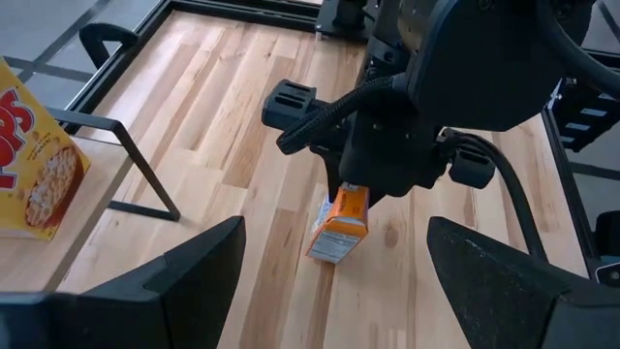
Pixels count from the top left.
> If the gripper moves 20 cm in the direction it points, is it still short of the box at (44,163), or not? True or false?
False.
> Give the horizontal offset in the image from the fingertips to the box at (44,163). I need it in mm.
Left by 196 mm.
